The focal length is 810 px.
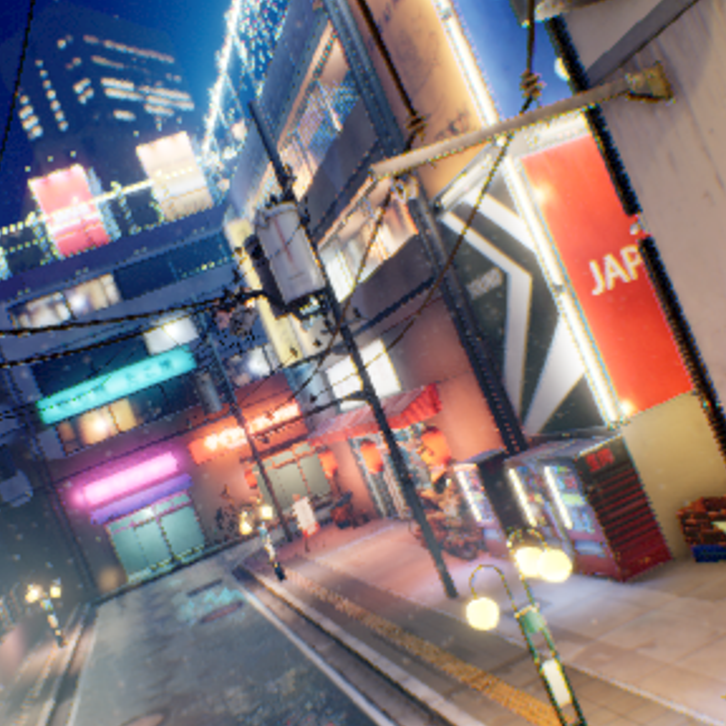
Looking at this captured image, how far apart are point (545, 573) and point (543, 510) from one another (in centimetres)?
734

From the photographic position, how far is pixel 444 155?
5461mm

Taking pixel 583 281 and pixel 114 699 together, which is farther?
pixel 114 699

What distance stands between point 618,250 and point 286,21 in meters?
10.2

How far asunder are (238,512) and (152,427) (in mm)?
5921

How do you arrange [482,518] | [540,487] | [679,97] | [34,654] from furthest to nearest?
[34,654], [482,518], [540,487], [679,97]

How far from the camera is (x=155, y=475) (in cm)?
3814

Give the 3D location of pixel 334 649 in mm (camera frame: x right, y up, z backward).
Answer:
(-610, -5530, -15156)

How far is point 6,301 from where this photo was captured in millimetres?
37336

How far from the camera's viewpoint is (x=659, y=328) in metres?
13.2

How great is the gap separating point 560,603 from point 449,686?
261 cm

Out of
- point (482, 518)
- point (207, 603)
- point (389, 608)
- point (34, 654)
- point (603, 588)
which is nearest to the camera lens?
point (603, 588)

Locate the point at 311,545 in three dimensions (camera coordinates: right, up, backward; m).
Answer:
(-1.87, -6.30, -27.11)

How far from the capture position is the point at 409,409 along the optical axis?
18327mm

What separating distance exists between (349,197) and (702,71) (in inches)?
549

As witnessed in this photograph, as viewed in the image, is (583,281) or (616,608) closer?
(616,608)

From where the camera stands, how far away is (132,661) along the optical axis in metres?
20.6

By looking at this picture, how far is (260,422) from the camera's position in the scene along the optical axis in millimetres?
40013

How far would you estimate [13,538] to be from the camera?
124 feet

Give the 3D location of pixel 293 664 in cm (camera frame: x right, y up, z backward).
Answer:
(-139, -587, -1519)

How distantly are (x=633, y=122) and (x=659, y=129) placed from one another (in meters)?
0.25

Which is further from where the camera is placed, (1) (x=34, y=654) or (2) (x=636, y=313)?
(1) (x=34, y=654)

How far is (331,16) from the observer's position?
52.5 feet
